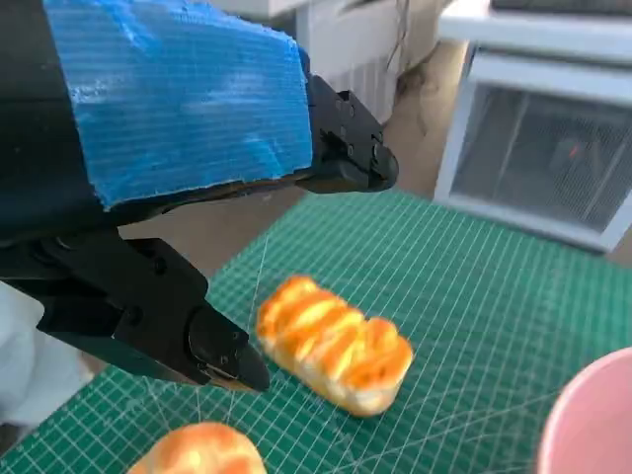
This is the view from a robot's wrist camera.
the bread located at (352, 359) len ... 0.104 m.
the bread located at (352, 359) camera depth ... 0.236 m.
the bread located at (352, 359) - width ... 0.059 m.
